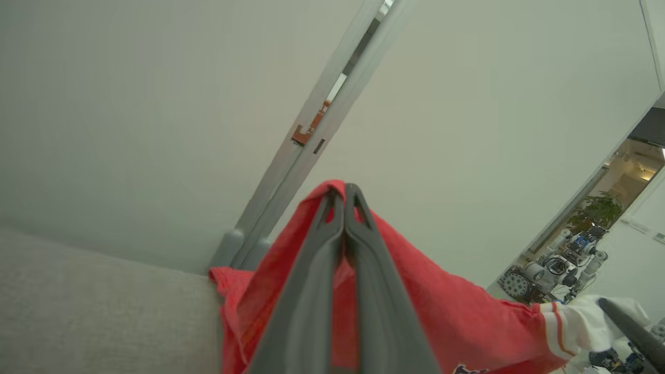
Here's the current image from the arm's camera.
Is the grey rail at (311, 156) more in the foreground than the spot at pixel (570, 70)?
yes

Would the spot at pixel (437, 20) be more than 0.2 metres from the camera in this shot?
yes

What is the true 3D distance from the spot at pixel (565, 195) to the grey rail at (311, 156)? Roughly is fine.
~95 centimetres

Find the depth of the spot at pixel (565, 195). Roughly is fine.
~88 centimetres

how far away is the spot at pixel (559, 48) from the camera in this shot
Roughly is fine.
~59 centimetres

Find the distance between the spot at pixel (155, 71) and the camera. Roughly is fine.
~38 centimetres

